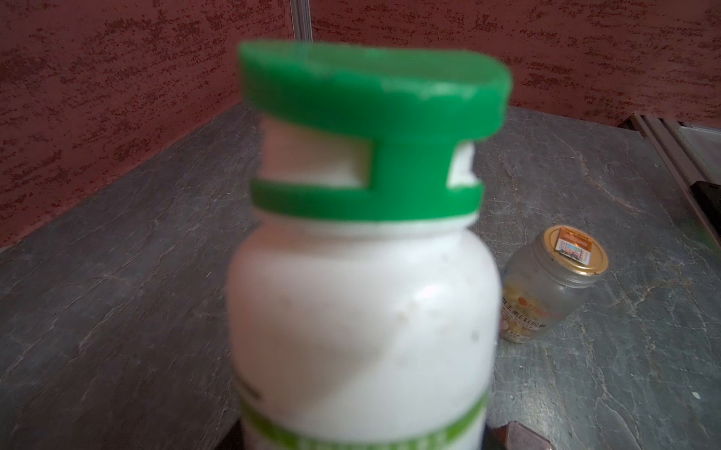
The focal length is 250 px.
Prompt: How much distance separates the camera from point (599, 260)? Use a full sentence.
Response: The camera is separated from point (599, 260) by 15.9 centimetres.

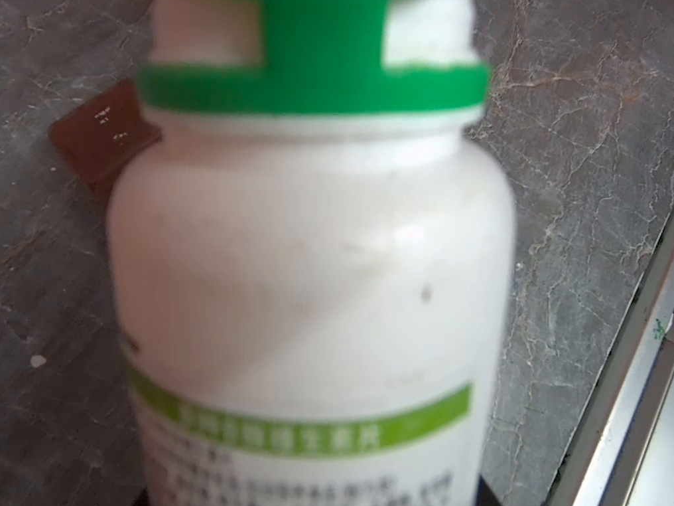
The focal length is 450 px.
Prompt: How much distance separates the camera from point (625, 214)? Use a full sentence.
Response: The camera is separated from point (625, 214) by 23.3 centimetres.

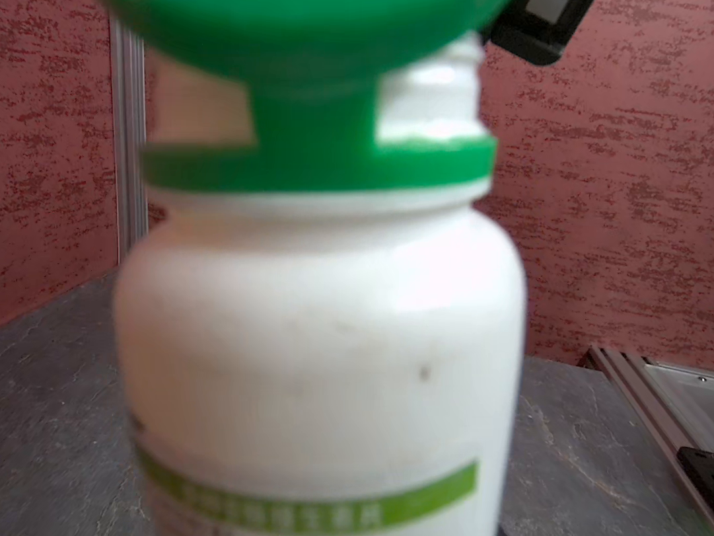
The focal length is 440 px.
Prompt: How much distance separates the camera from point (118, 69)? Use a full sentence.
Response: The camera is separated from point (118, 69) by 62.7 centimetres.

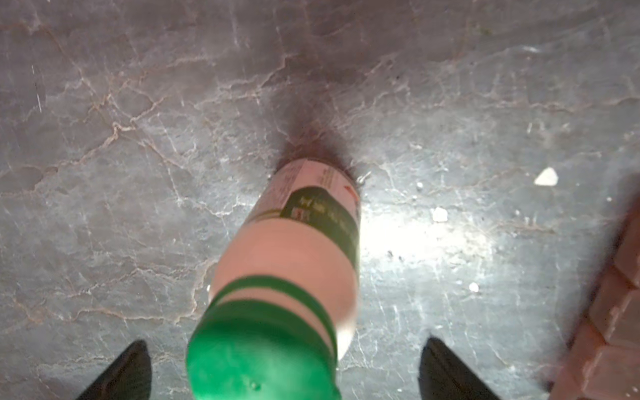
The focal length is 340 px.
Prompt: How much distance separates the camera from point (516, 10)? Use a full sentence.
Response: The camera is separated from point (516, 10) by 14.5 centimetres.

